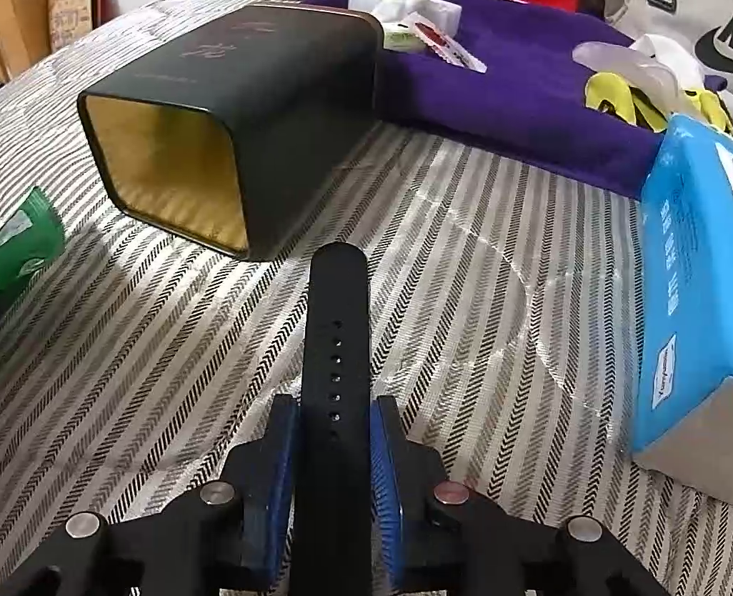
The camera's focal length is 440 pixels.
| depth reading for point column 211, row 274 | 15.6 centimeters |
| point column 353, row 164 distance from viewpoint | 20.3 centimeters |
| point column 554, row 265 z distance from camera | 17.2 centimeters |
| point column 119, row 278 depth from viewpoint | 15.3 centimeters |
